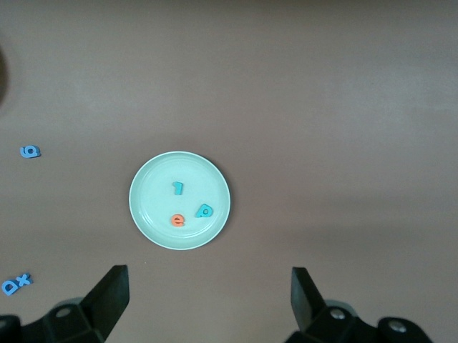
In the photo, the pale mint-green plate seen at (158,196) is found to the left of the gripper.
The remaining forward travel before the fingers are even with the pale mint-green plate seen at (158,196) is 397 millimeters.
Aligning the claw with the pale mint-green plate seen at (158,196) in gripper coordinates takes 132 millimeters to the left and 35 millimeters down.
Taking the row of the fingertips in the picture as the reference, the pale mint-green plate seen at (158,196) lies above it.
